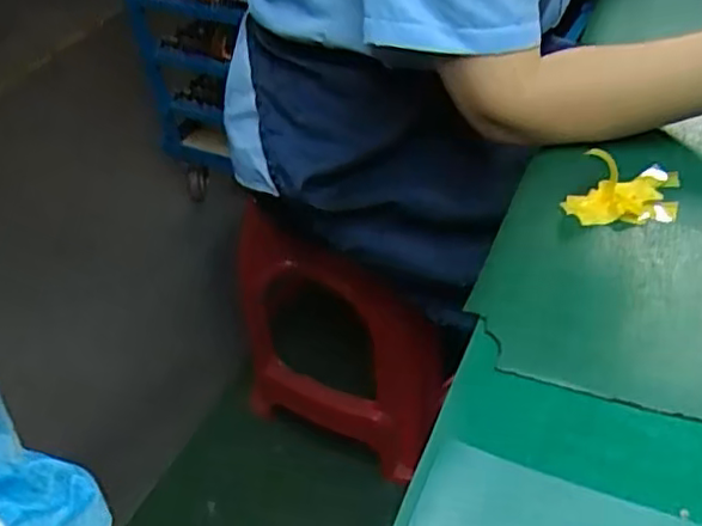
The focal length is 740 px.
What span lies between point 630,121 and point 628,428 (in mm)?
280

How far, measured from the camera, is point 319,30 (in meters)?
0.708

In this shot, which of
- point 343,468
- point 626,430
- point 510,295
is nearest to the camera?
point 626,430

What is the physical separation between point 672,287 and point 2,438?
41.9 cm

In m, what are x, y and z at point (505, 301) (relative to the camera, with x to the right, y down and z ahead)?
(0.100, 0.025, 0.481)

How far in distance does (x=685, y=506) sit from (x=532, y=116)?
1.100 feet

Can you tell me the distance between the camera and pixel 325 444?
4.221 feet

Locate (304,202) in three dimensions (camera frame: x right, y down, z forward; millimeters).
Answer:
(-50, -65, 797)

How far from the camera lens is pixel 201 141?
167.1 centimetres

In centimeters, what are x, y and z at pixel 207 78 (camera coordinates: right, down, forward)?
(-30.7, -39.6, 159.9)

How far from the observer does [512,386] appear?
43.2cm

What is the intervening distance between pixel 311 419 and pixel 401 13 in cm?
74.5

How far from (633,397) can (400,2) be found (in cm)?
34.6

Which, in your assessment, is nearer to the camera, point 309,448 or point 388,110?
point 388,110

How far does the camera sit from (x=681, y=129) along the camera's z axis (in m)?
0.599

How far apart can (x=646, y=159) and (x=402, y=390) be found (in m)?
0.588

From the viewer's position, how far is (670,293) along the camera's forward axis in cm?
48.3

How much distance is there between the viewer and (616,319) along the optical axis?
0.469m

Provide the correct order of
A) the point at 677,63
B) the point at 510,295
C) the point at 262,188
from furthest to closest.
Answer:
the point at 262,188, the point at 677,63, the point at 510,295

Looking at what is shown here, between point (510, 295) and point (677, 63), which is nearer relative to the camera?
point (510, 295)

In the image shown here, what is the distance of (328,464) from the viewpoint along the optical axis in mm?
1276

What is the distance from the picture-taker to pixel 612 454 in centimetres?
39.7
